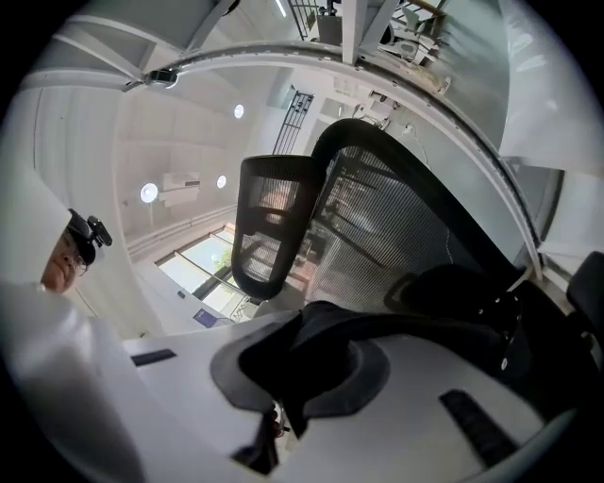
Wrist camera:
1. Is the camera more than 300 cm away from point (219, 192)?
Yep
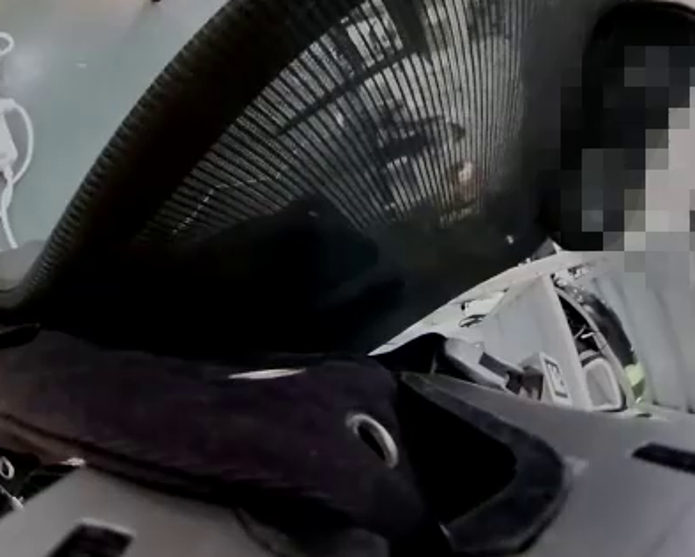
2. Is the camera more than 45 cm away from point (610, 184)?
Nope
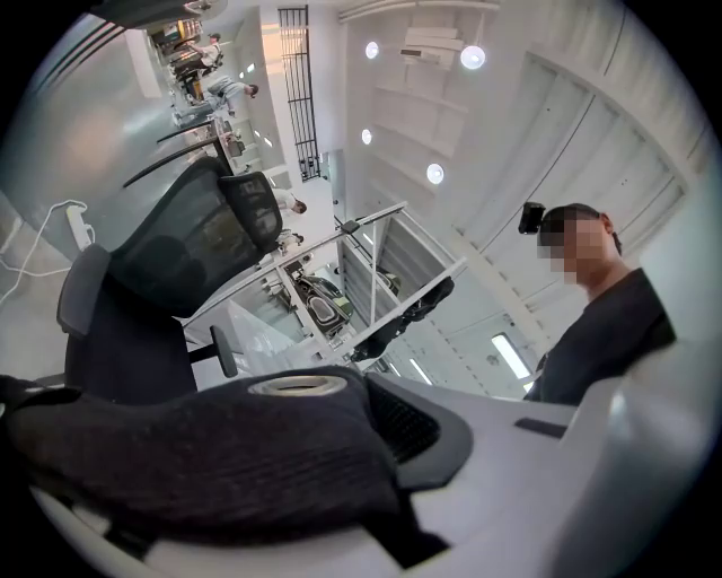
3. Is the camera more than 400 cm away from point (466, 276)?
Nope
